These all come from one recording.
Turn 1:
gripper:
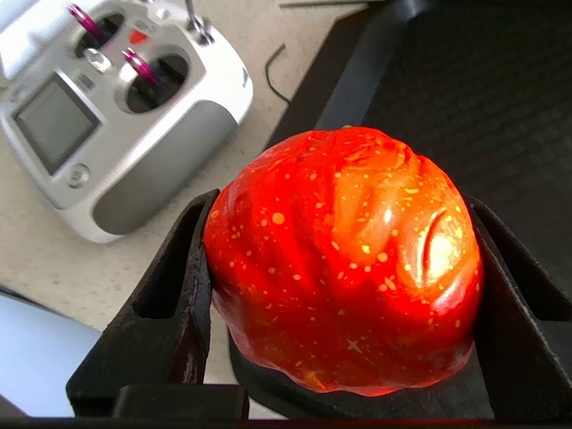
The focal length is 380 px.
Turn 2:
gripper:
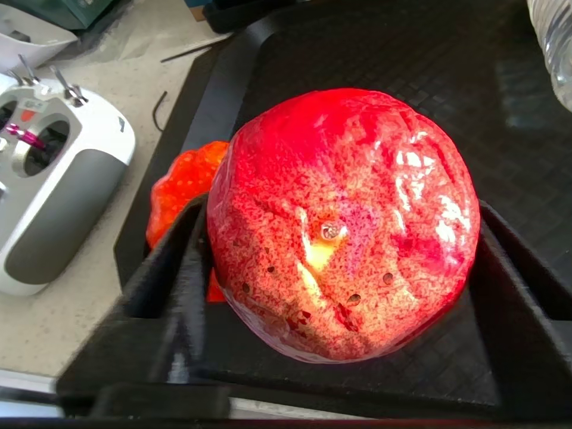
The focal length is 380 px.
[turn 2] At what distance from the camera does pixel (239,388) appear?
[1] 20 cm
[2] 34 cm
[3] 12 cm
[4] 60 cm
[1] 20 cm
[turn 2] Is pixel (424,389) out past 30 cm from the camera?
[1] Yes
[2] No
[2] No
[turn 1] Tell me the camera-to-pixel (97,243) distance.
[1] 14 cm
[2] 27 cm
[2] 27 cm
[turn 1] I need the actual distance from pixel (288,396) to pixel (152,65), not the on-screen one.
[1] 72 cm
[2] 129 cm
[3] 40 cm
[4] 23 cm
[4] 23 cm
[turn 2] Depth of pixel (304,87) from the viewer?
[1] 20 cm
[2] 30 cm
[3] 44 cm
[2] 30 cm
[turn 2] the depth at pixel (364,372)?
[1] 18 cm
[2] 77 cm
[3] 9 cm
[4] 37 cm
[1] 18 cm
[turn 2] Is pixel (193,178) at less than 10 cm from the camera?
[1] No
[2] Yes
[1] No
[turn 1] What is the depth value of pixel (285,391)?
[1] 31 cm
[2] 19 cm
[2] 19 cm
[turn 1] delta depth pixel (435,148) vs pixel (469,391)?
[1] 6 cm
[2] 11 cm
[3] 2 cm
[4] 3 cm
[1] 6 cm
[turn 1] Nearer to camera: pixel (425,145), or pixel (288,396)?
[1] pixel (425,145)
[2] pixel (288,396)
[2] pixel (288,396)
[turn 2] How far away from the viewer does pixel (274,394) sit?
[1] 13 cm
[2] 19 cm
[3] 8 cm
[2] 19 cm
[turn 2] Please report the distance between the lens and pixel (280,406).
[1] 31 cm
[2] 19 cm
[2] 19 cm
